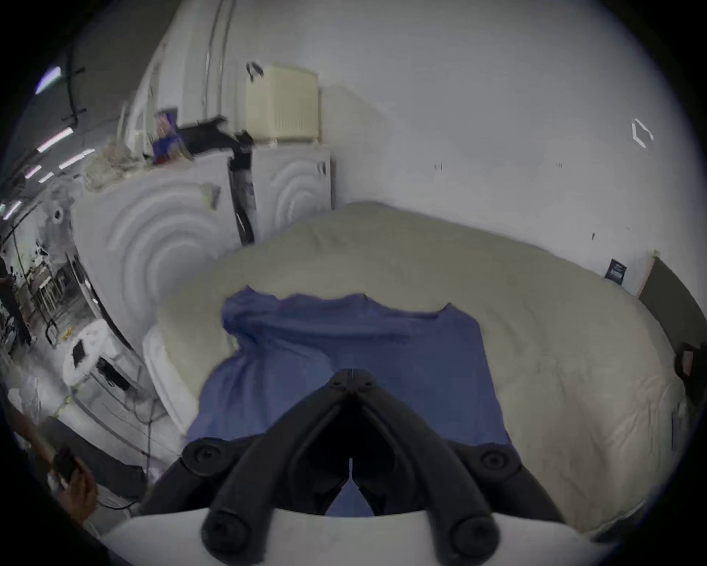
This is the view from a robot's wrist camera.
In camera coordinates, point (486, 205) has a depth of 34.7 inches.
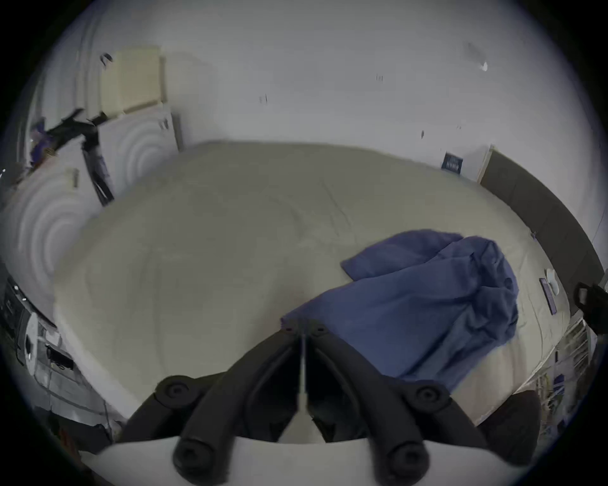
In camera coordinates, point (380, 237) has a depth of 12.7 inches.
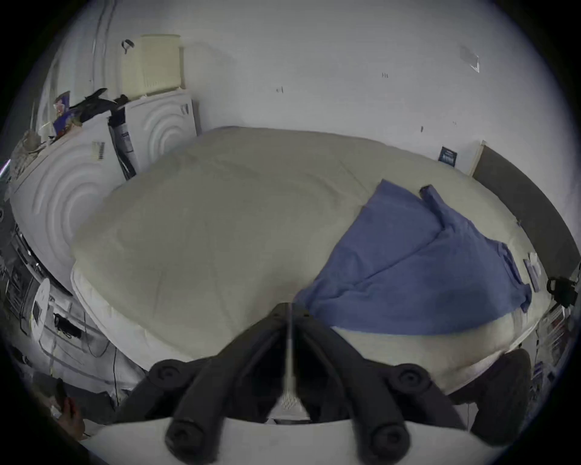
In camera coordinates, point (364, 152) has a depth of 26.5 inches.
